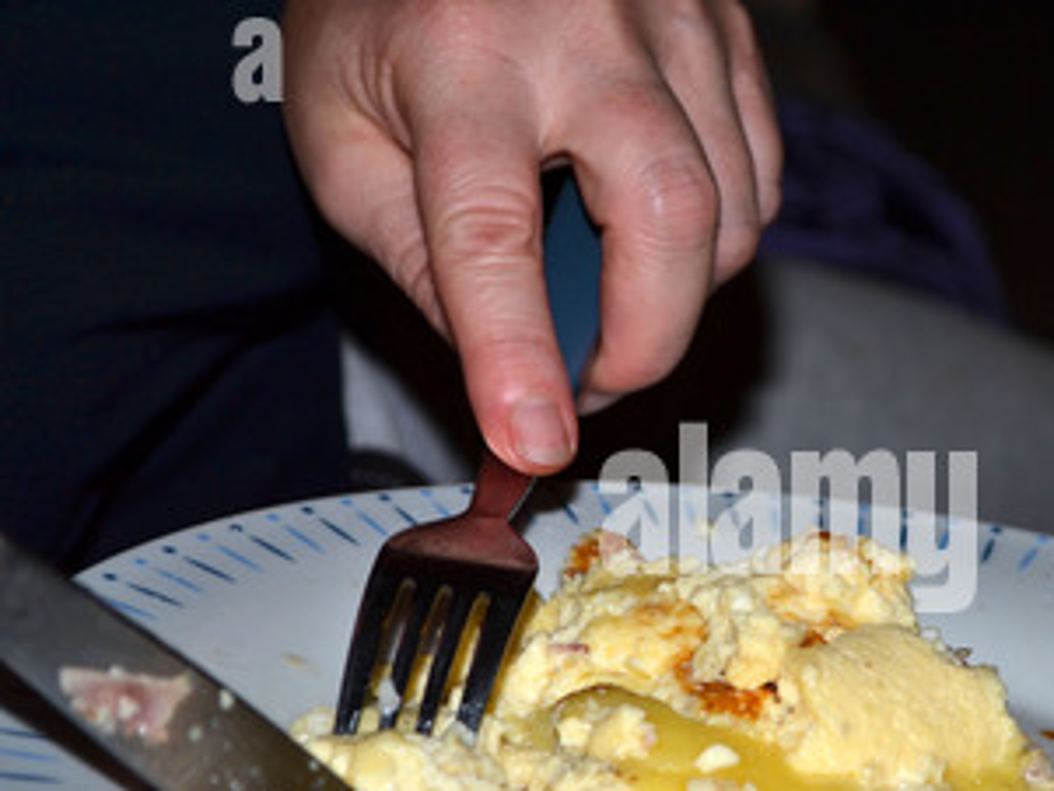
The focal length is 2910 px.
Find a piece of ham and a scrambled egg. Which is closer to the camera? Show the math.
Piece of ham: pixel (124, 701), depth ≈ 36.3 cm
Scrambled egg: pixel (726, 750), depth ≈ 43.8 cm
Depths: 36.3 < 43.8
Closer: piece of ham
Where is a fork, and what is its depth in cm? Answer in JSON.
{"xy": [467, 551], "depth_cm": 45.7}
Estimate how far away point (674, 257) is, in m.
0.472
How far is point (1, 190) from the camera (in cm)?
51.3
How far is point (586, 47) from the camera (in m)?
0.471
